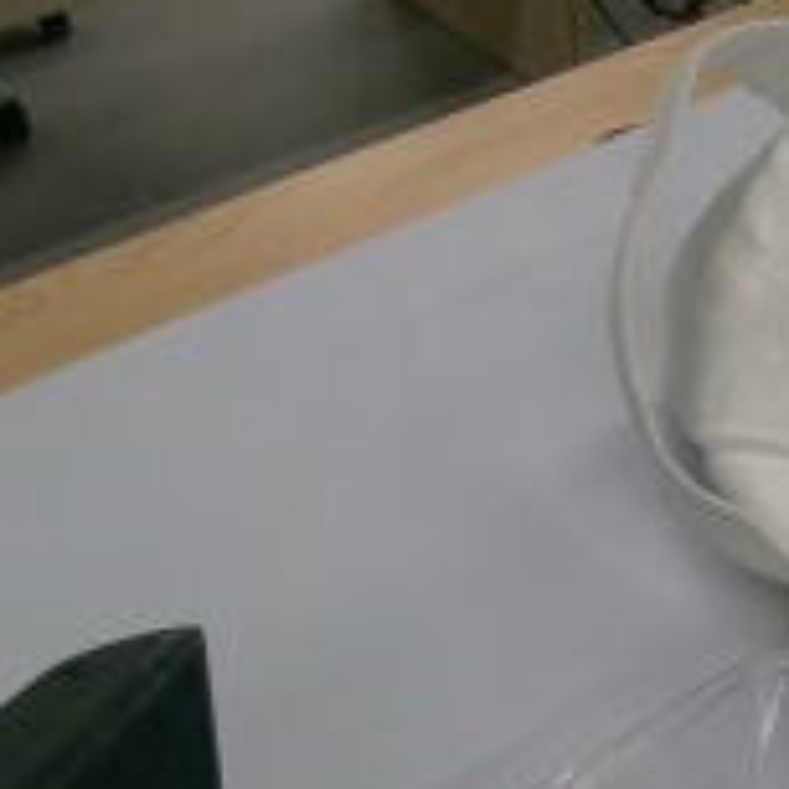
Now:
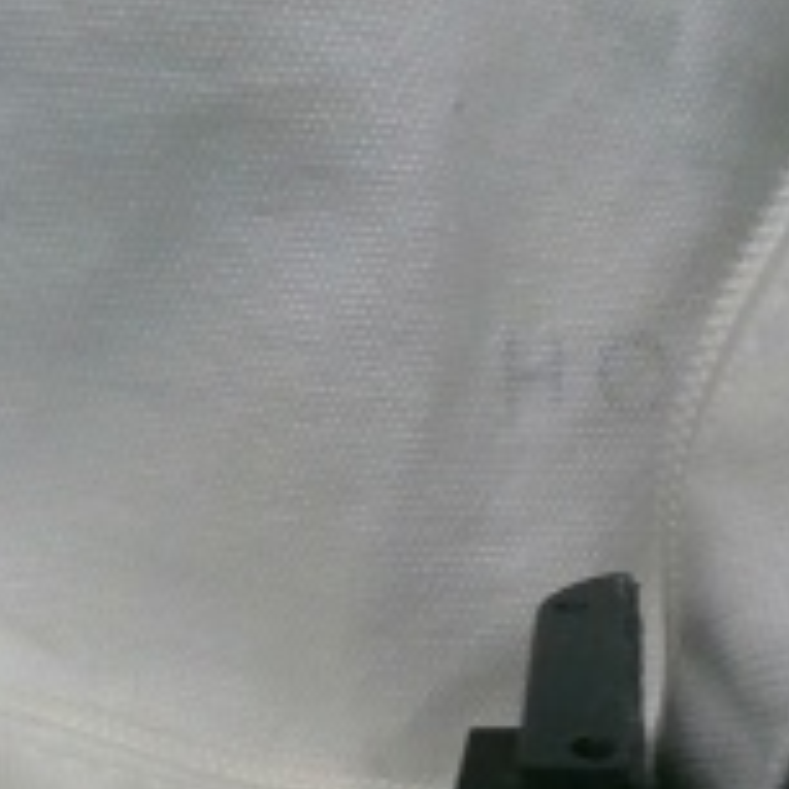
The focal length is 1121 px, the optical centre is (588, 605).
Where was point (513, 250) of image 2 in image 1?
out of view
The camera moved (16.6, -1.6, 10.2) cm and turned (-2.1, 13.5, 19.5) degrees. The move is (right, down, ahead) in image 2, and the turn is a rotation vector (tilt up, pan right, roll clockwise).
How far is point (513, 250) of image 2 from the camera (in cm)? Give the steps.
Match in image 1: out of view, so can't triangulate
Estimated depth ≈ 10.5 cm
